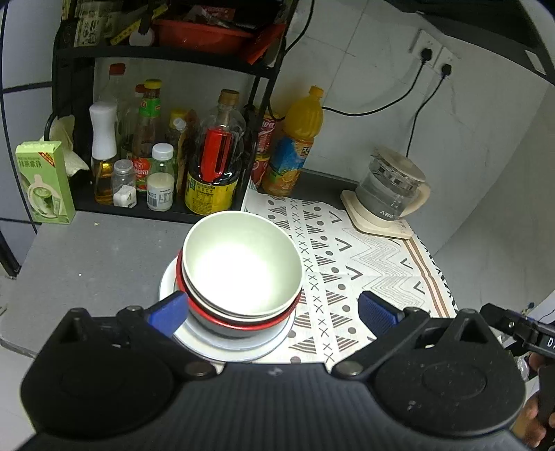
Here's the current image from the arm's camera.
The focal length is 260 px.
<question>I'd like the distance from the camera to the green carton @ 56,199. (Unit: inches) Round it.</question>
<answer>approximately 14 inches</answer>
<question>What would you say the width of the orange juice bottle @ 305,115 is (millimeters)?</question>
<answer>approximately 67 millimeters</answer>
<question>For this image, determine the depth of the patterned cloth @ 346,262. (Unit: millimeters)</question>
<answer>approximately 539 millimeters</answer>
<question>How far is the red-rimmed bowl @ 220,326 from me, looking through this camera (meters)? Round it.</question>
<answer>approximately 0.25 meters</answer>
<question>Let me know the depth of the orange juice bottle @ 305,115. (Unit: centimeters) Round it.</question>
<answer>approximately 51 centimeters</answer>
